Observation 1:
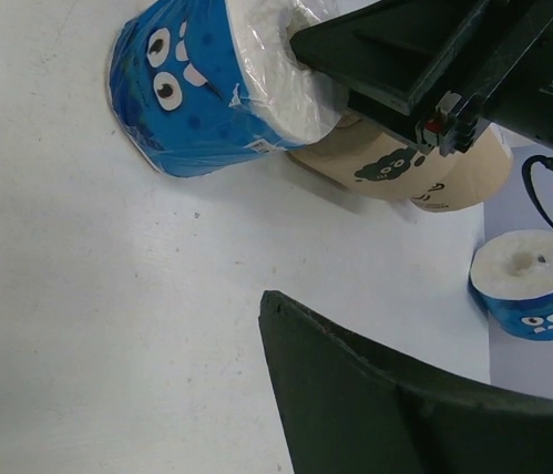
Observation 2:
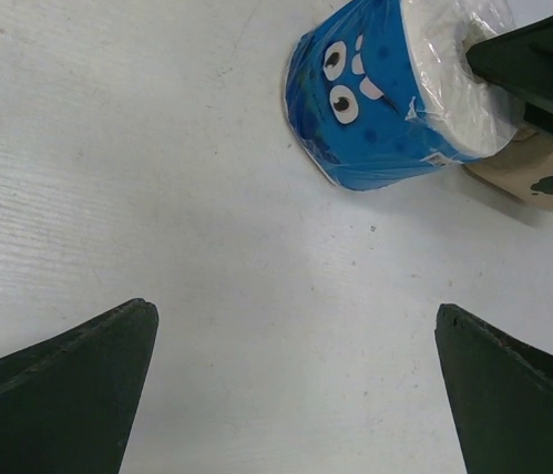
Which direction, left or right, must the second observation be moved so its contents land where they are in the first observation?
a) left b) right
a
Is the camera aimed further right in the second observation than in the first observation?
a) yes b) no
b
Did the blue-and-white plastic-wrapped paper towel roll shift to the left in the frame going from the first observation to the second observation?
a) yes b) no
b
